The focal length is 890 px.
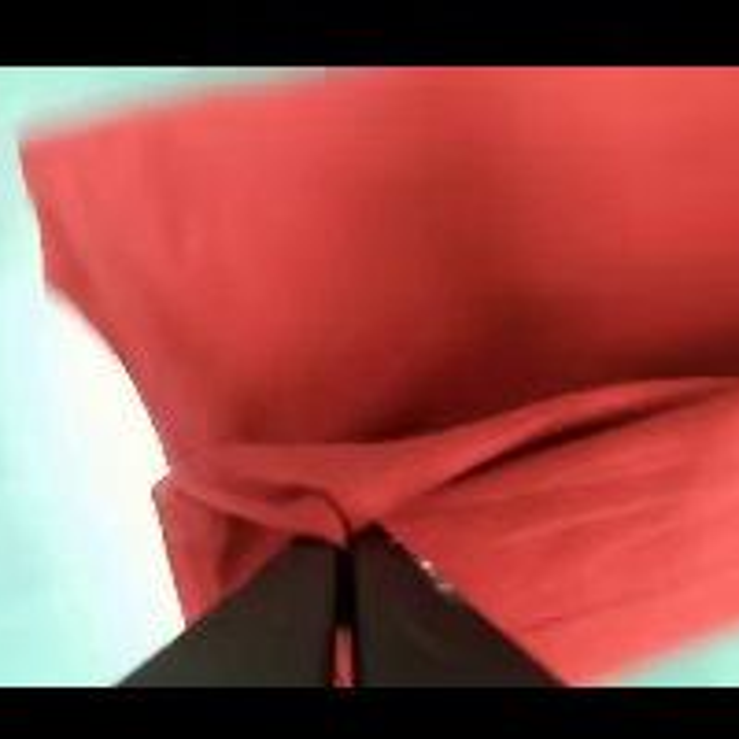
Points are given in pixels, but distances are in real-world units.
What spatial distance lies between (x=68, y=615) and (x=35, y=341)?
0.271 feet

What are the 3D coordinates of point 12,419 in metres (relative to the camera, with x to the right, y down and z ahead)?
(-0.105, 0.015, 0.260)

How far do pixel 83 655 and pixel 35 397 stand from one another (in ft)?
0.26

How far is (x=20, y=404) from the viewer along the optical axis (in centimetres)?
25.9

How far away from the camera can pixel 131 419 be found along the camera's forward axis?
0.26 metres

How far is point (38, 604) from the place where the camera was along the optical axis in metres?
0.26

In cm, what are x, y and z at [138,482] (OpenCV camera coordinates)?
(-6.8, 3.3, 26.1)

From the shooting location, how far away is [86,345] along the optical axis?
258mm

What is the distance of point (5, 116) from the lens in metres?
0.25

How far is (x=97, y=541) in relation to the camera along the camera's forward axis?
0.26 meters

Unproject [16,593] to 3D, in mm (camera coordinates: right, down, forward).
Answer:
(-106, 67, 263)

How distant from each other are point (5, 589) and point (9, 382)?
0.205 ft

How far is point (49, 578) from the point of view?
0.26m

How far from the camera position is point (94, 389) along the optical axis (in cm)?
25.9

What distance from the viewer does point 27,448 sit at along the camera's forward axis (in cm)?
26.1
